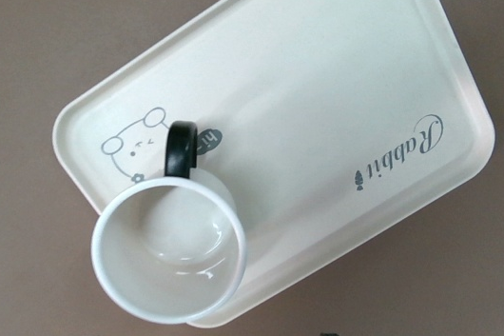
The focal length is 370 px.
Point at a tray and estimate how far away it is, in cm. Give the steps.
Position in the image: (328, 114)
Endpoints: (208, 9), (351, 248)
Size in pixels = sqrt((351 - 208)**2 + (248 - 9)**2) = 279 px
Actual size ~ 22.6 cm
Depth = focal length * actual size / size in pixels = 370 * 22.6 / 279 = 30.0 cm
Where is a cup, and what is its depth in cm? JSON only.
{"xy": [168, 250], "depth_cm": 31.4}
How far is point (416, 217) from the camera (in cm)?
32.0
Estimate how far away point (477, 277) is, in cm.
33.4
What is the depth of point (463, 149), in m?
0.306
